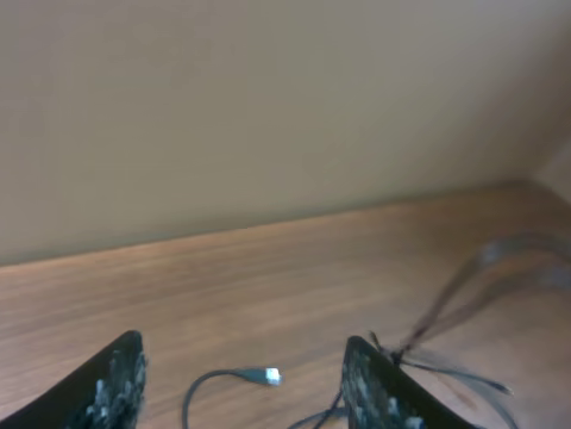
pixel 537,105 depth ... 77 centimetres
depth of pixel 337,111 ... 55 centimetres
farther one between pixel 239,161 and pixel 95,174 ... pixel 239,161
